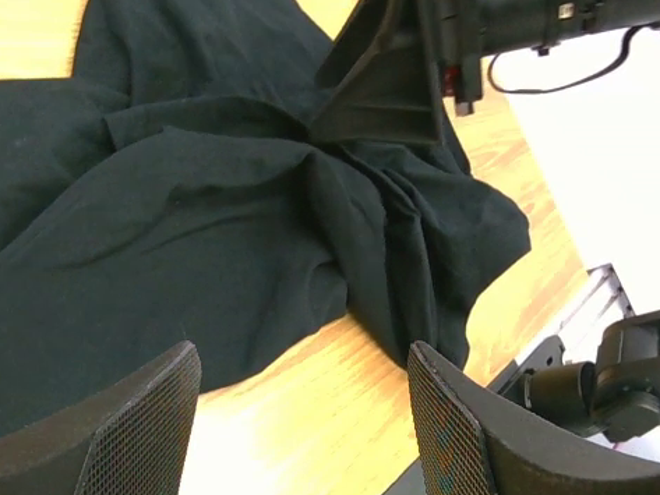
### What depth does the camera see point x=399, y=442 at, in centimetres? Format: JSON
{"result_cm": 39.1}

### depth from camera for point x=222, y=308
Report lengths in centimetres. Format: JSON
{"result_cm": 31.7}

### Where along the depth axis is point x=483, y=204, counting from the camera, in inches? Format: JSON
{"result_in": 17.4}

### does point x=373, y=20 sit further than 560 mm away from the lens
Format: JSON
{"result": false}

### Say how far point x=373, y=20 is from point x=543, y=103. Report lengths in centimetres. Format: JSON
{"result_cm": 47.4}

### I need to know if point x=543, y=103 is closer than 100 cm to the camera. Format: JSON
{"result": true}

